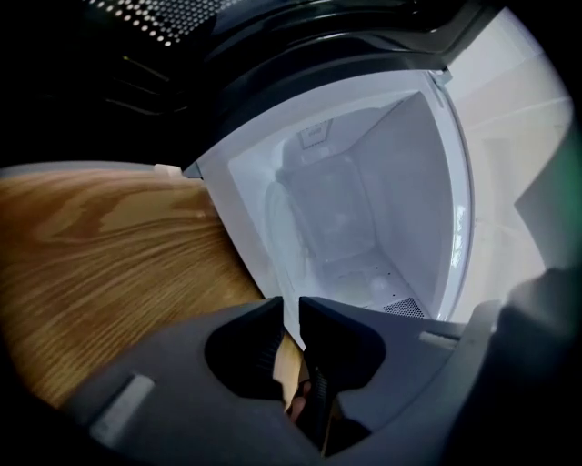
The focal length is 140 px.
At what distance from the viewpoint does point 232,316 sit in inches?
2.55

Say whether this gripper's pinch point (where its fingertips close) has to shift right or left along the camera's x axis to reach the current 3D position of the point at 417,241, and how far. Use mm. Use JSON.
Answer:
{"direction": "right", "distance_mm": 183}

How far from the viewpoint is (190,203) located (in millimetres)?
103

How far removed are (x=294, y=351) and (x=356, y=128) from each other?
14.02 inches

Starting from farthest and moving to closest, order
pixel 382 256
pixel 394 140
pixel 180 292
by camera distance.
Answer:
pixel 382 256
pixel 394 140
pixel 180 292

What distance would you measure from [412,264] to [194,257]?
0.989ft

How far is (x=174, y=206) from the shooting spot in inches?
3.46

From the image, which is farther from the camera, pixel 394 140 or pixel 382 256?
pixel 382 256

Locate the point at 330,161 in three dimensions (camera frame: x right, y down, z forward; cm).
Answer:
(9.9, -16.9, 31.1)

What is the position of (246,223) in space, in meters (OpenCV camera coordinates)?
(-0.036, -0.005, 0.110)

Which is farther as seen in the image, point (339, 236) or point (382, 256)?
point (339, 236)

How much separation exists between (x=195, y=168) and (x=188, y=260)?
7.6cm

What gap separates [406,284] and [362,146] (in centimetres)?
27.9

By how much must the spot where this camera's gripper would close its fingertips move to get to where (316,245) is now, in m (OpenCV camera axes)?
(0.066, -0.010, 0.269)

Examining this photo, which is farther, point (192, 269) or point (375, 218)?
point (375, 218)

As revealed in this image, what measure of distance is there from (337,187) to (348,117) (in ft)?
0.650

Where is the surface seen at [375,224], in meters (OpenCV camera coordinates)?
(0.216, -0.014, 0.317)

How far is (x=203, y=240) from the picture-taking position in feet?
0.352

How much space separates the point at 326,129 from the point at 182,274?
0.256 metres

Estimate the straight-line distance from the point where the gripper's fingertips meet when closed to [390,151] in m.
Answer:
0.215

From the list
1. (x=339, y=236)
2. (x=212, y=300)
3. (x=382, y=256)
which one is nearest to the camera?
(x=212, y=300)

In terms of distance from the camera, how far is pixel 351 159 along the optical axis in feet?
0.969

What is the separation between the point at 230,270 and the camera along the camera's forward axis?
0.415 ft

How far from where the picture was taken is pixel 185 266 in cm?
8.5

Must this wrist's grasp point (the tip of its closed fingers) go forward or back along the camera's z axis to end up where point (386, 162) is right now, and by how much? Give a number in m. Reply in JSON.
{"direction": "forward", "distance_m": 0.069}

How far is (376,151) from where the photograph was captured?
192 mm

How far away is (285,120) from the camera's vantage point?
80mm
